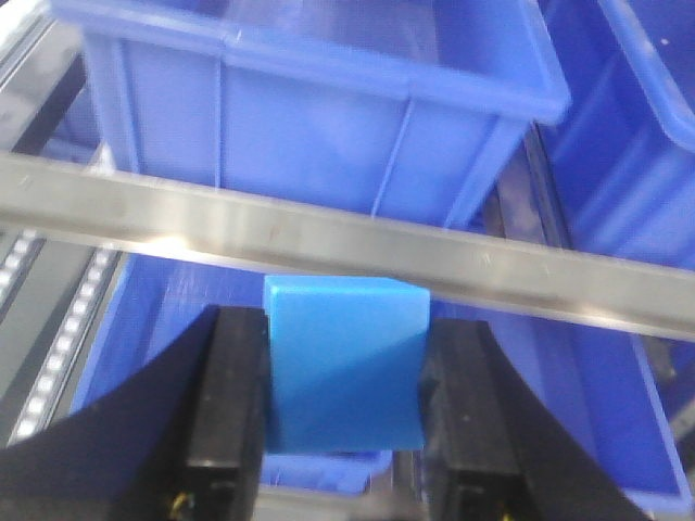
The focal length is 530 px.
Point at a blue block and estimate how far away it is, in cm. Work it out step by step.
Location: (346, 364)
Edges: (346, 277), (346, 452)
Size in the image = 452 - 277 = 175 px
True size ≈ 3.8 cm
Depth = focal length * true size / size in the image = 530 * 3.8 / 175 = 11.5 cm
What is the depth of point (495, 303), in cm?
50.6
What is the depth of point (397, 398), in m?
0.118
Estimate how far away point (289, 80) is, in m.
0.379
